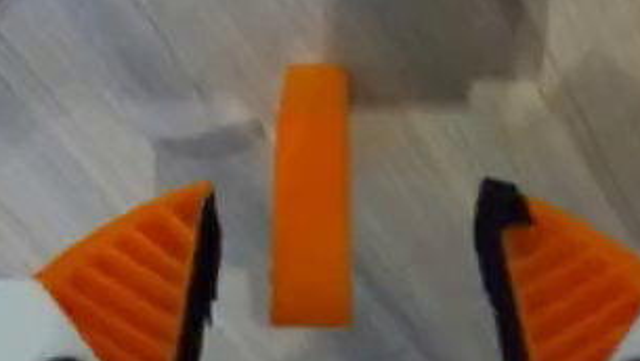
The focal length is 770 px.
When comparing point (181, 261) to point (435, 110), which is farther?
point (435, 110)

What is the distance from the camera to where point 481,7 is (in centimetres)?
23.6

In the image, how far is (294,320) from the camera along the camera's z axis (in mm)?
181

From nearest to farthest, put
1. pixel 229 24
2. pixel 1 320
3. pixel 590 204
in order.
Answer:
pixel 1 320 → pixel 229 24 → pixel 590 204

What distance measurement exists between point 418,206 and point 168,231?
0.371ft

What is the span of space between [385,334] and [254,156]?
0.086 meters

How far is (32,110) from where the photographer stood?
0.832ft

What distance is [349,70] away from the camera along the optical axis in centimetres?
24.6

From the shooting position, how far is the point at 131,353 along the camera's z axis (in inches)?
5.87

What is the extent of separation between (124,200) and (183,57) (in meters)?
0.056

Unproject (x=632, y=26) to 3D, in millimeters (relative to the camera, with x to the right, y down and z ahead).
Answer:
(98, -48, 238)

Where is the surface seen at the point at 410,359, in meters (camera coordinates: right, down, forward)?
(0.035, 0.069, 0.293)

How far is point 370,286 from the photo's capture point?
0.279 metres

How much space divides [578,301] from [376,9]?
0.377 feet

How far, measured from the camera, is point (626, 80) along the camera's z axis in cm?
24.5

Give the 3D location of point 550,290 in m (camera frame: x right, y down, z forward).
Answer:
(0.050, 0.024, 0.165)

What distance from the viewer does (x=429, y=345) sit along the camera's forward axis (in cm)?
28.9

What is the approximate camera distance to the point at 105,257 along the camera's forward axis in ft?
0.559

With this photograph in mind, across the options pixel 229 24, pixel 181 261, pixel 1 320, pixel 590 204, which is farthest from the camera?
pixel 590 204

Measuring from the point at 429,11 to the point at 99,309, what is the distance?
0.447ft

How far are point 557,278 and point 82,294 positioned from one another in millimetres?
102

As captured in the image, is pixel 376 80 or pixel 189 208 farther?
pixel 376 80
